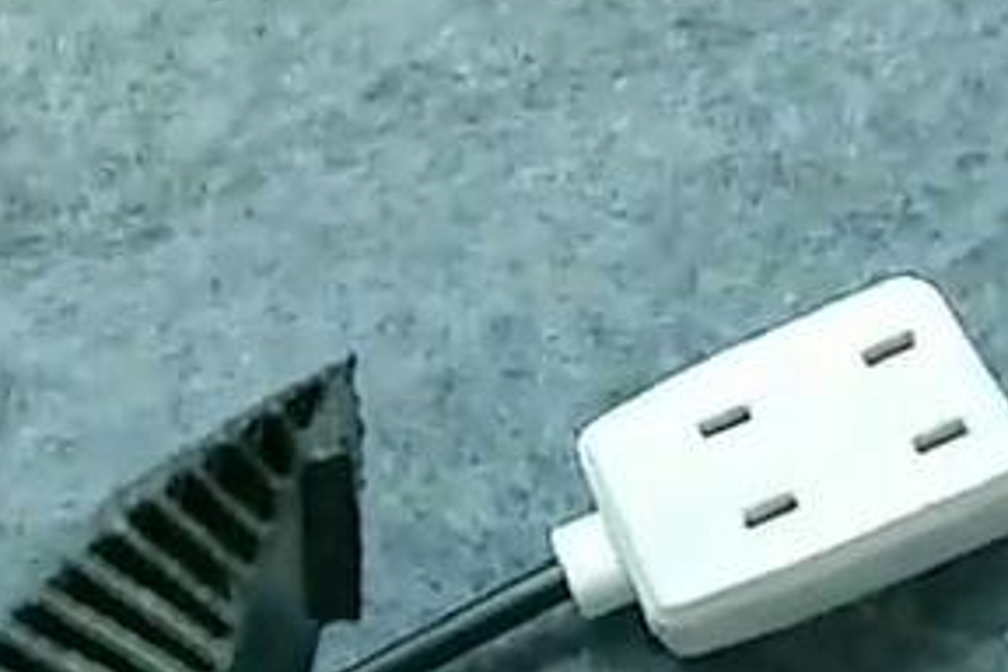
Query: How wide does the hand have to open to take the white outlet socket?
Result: Something like 3.3 cm.
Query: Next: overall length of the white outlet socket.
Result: around 5.0 cm
